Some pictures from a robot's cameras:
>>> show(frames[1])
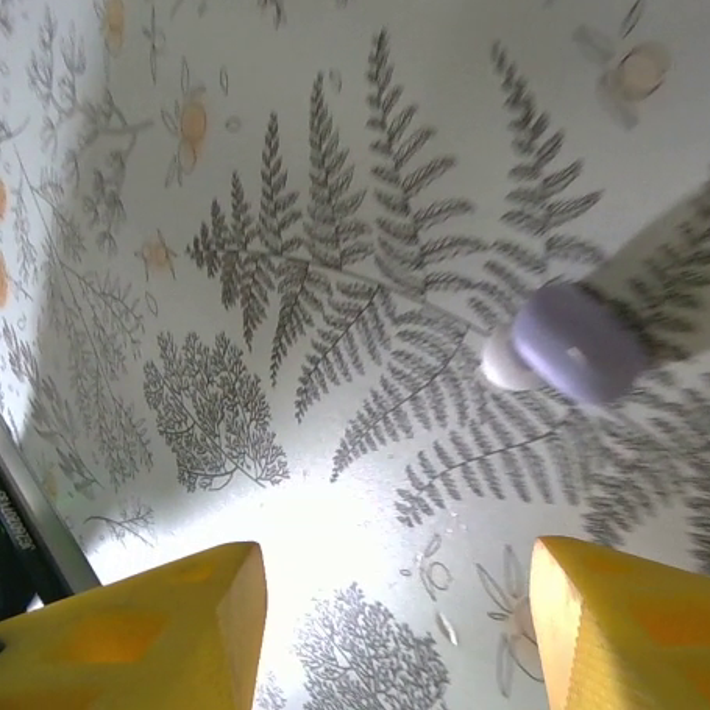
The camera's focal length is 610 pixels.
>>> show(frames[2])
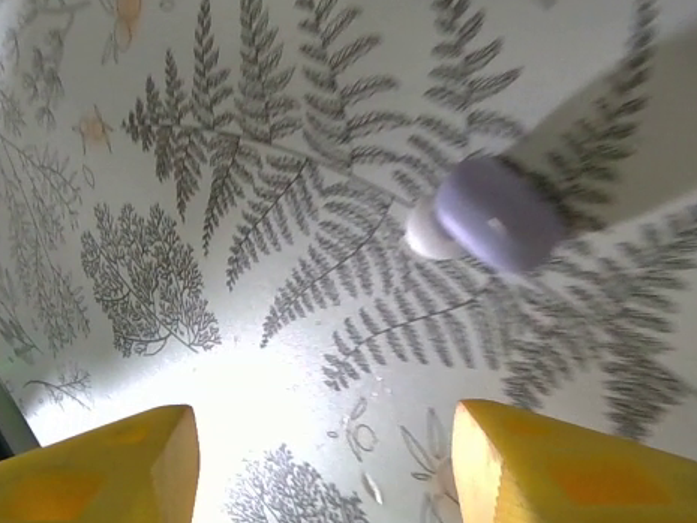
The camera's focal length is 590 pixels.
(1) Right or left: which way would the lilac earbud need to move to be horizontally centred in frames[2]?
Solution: left
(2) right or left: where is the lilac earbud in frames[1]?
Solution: right
